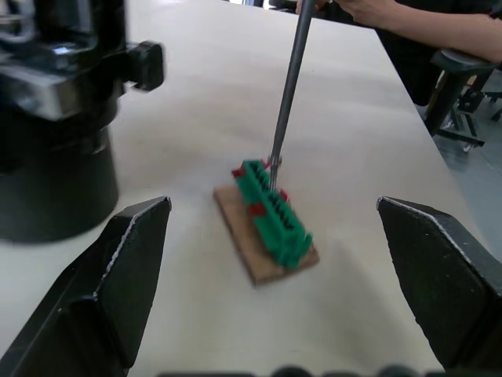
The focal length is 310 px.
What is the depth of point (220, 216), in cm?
12.7
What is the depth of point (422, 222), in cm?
7.5
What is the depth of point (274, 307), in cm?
9.8
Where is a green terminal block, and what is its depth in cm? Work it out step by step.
Location: (286, 239)
Edge pixels: (254, 224), (287, 203)
Span in the image = √((287 - 254)² + (224 - 203)²) = 39 px
True span ≈ 1.4 cm
Distance = focal length × true span / span in the image = 310 × 1.4 / 39 = 11.1 cm
